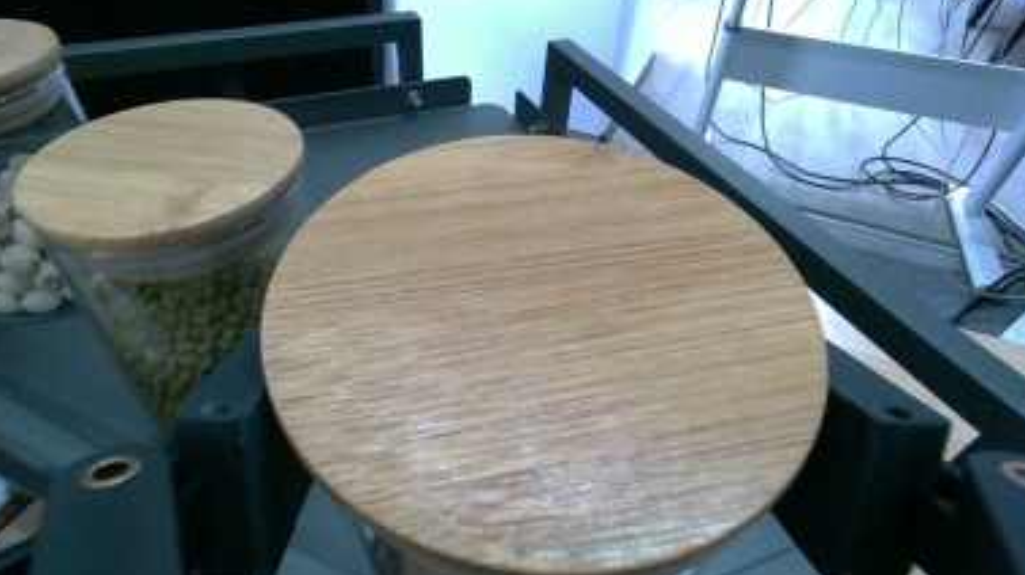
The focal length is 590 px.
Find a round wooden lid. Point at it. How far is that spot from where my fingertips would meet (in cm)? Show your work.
Where the fingertips would meet: pixel (518, 345), depth ≈ 11.2 cm
Round wooden lid: pixel (153, 180), depth ≈ 13.1 cm
Forward = object depth − fingertip depth = 13.1 − 11.2 = 1.9 cm
Right of the fingertips ≈ -8.0 cm
Down from the fingertips ≈ -3.6 cm
Straight-line distance = √(forward² + right² + down²) = √(1.9² + (-8.0)² + (-3.6)²) = 9.0 cm
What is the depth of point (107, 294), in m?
0.13
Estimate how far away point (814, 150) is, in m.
1.90
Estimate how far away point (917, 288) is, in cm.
144.6
